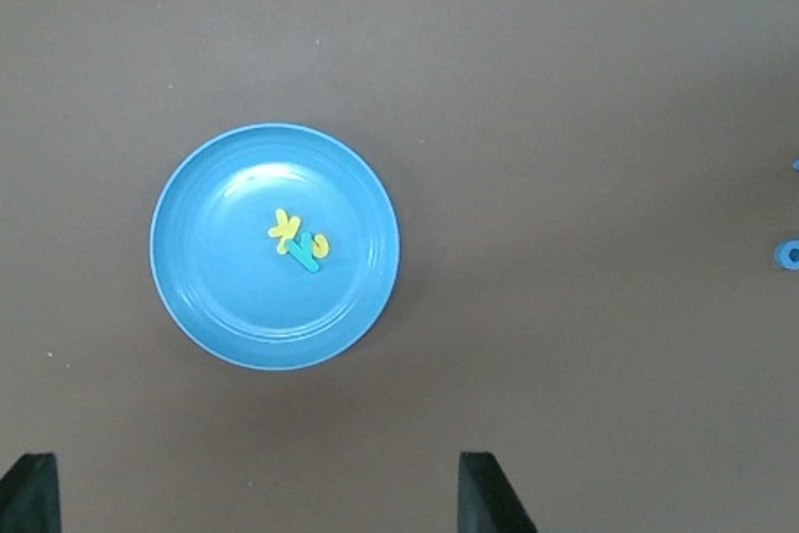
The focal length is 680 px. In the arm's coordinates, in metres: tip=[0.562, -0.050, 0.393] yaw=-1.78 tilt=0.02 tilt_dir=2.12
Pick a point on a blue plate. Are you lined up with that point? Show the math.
Blue plate: pixel (272, 230)
Spot straight below the gripper: (299, 237)
Gap right in the image ≈ -0.022 m
Gap up in the image ≈ 0.007 m
Image right, in the arm's axes = (cos(yaw), sin(yaw)) = (cos(-1.78), sin(-1.78)) = (-0.208, -0.978)
Image up, in the arm's axes = (-sin(yaw), cos(yaw)) = (0.978, -0.208)
Move = gap right × image right + gap up × image up = -0.022 × (-0.208, -0.978) + 0.007 × (0.978, -0.208) = (0.011, 0.020) m
Target = tip + move = (0.562, -0.050) + (0.011, 0.020) = (0.573, -0.030) m
Distance to move = √(0.011² + 0.020²) = 0.023 m
Lined up (within 0.02 m)? 0.023 ≥ 0.02, so no
